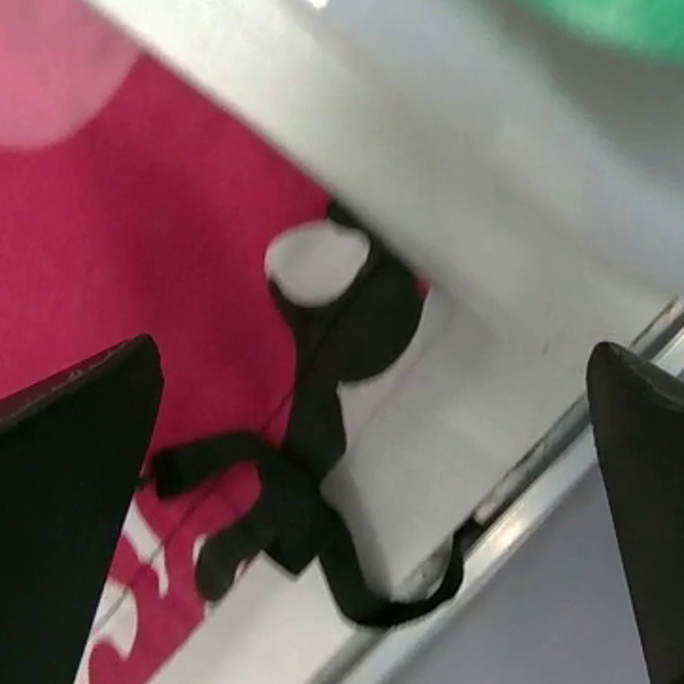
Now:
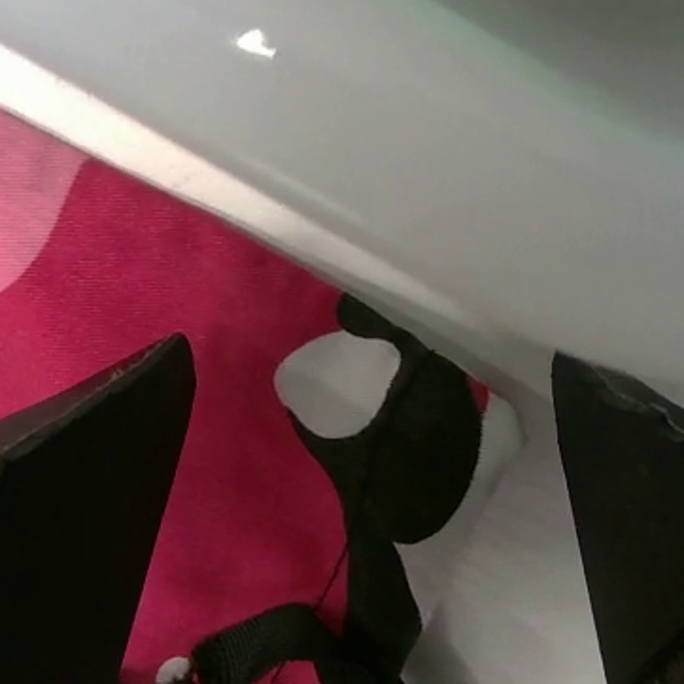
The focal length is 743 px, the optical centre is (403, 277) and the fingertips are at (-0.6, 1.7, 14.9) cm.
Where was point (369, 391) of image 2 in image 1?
[340, 273]
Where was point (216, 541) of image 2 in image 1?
[191, 369]
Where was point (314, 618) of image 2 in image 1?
[258, 440]
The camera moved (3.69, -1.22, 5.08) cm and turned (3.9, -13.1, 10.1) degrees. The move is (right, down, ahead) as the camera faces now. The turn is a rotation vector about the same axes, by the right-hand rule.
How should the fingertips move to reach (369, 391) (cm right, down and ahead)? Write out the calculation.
In image 1: (340, 273)
Lens distortion: small
Without the rotation = (340, 273) rotated by (-3.9, 13.1, -10.1) degrees = (515, 320)
Parallax in x = 515 - 369 = 146 px
Pixels from centre = 515 - 403 = 112 px
Depth = (focal length * move right - pixels from centre * move ahead) / parallax = (743 * 3.69 - 112 * 5.08) / 146 = (2741.67 - 568.96) / 146 = 2172.71 / 146 = 14.9 cm
Right of the camera = (x - centre x) * depth / focal length = (369 - 403) * 14.9 / 743 = -0.7 cm
Down from the camera = (y - centre y) * depth / focal length = (391 - 277) * 14.9 / 743 = 2.3 cm
From the fingertips = (right, down, depth) - fingertips = (-0.7, 2.3, 14.9) - (-0.6, 1.7, 14.9) = (-0.1, 0.6, 0.0) cm
Would the fingertips close on that exact spot? yes
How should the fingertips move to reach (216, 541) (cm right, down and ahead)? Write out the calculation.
In image 1: (191, 369)
Lens distortion: small
Without the rotation = (191, 369) rotated by (-3.9, 13.1, -10.1) degrees = (387, 437)
Parallax in x = 387 - 216 = 171 px
Pixels from centre = 387 - 403 = -16 px
Depth = (focal length * move right - pixels from centre * move ahead) / parallax = (743 * 3.69 - (-16) * 5.08) / 171 = (2741.67 - (-81.28)) / 171 = 2822.95 / 171 = 16.5 cm
Right of the camera = (x - centre x) * depth / focal length = (216 - 403) * 16.5 / 743 = -4.2 cm
Down from the camera = (y - centre y) * depth / focal length = (541 - 277) * 16.5 / 743 = 5.9 cm
From the fingertips = (right, down, depth) - fingertips = (-4.2, 5.9, 16.5) - (-0.6, 1.7, 14.9) = (-3.6, 4.2, 1.6) cm
Would the fingertips close on that exact spot? no
